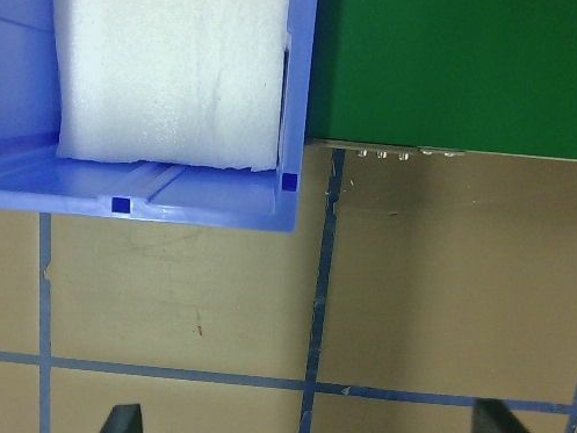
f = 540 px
Compare the depth of pixel column 245, row 260 and pixel column 29, row 49. Which is farther? Answer in a sentence.
When pixel column 245, row 260 and pixel column 29, row 49 are compared by camera distance, the farther is pixel column 245, row 260.

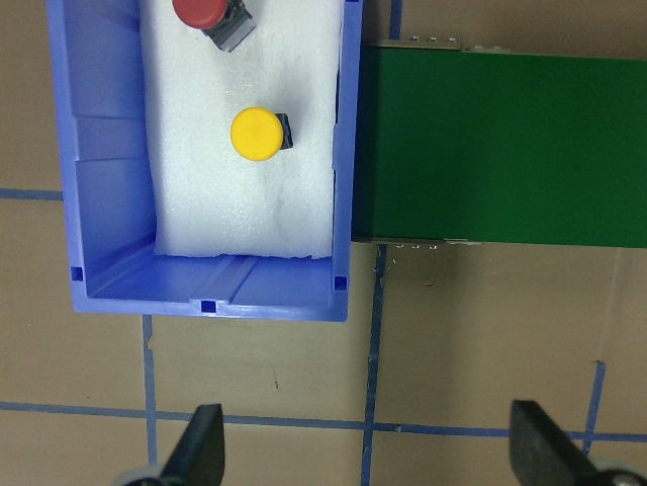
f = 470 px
Compare the depth of pixel column 17, row 200 and pixel column 252, row 70. Which is farther? Answer in a sentence.
When pixel column 17, row 200 and pixel column 252, row 70 are compared by camera distance, the farther is pixel column 17, row 200.

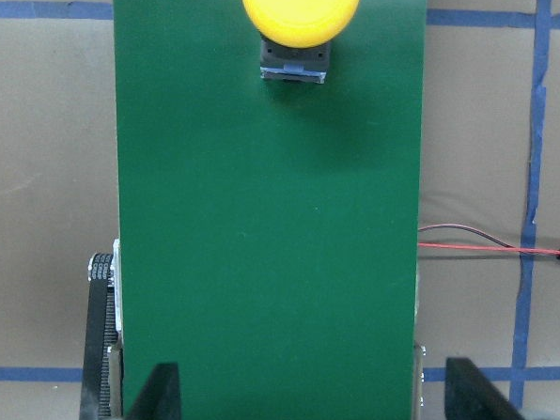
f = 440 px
Compare the depth of pixel column 53, row 194 and pixel column 260, row 211. Which is farther? Answer in a sentence.
When pixel column 53, row 194 and pixel column 260, row 211 are compared by camera distance, the farther is pixel column 53, row 194.

